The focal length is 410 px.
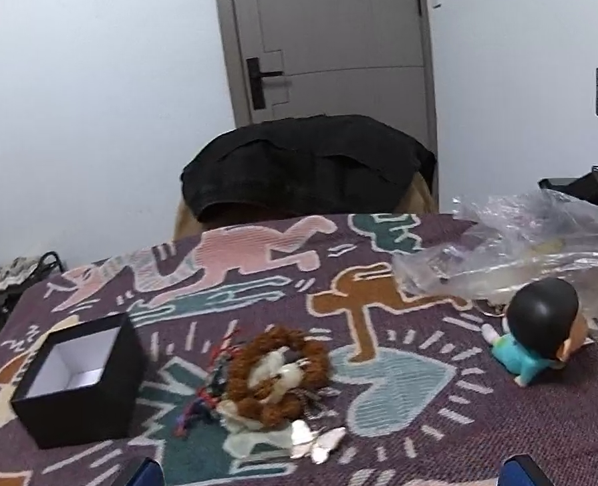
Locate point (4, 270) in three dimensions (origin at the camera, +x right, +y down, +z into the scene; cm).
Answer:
(-147.6, 3.5, 168.8)

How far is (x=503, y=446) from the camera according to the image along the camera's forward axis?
0.229m

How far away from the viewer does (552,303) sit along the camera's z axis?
255 millimetres

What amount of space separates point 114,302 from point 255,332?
0.851 feet

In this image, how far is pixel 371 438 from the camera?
26.5cm

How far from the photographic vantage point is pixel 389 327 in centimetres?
38.9

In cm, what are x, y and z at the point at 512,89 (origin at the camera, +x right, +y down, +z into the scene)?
(63.1, -51.4, 109.5)

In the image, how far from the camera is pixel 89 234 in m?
1.854

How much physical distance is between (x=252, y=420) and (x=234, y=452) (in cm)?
2.7

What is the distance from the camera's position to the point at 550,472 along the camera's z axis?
7.95 inches

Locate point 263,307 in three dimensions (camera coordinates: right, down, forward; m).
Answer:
(-0.040, 0.073, 0.462)

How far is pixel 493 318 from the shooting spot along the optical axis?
377 millimetres

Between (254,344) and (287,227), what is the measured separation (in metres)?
0.305

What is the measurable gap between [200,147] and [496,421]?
5.669 feet

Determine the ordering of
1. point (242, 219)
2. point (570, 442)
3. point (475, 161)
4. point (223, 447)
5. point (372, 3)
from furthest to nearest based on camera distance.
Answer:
point (372, 3) > point (475, 161) > point (242, 219) > point (223, 447) > point (570, 442)

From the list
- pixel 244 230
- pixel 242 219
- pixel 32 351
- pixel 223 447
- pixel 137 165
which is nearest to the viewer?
pixel 223 447

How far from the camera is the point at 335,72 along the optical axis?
1.698 metres

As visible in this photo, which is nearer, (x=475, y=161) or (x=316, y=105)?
(x=475, y=161)

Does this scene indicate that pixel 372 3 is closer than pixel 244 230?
No

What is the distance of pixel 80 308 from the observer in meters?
0.556

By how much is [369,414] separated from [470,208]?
0.297 m

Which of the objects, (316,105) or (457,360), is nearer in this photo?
(457,360)

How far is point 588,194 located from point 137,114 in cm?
175.2
